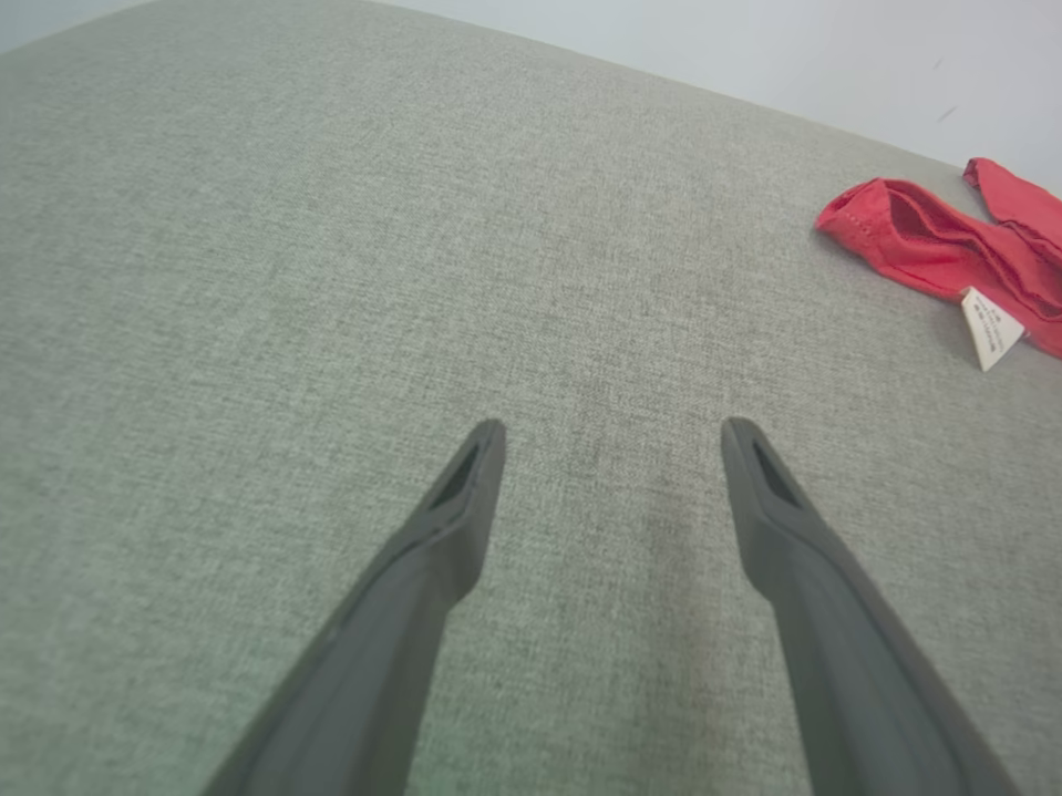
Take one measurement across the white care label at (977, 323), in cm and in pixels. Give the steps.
Real size ≈ 2.2 cm
Edges: (962, 308), (1006, 351)
Apparent size = sqrt((1006 - 962)^2 + (351 - 308)^2) = 62 px
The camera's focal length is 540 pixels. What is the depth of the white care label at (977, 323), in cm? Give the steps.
Distance = focal length * real size / apparent size = 540 * 2.2 / 62 = 19.2 cm
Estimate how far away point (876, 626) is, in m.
0.07
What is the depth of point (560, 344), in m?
0.15
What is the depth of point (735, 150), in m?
0.26
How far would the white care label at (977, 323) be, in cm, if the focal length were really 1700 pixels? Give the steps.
Distance = focal length * real size / apparent size = 1700 * 2.2 / 62 = 60.3 cm
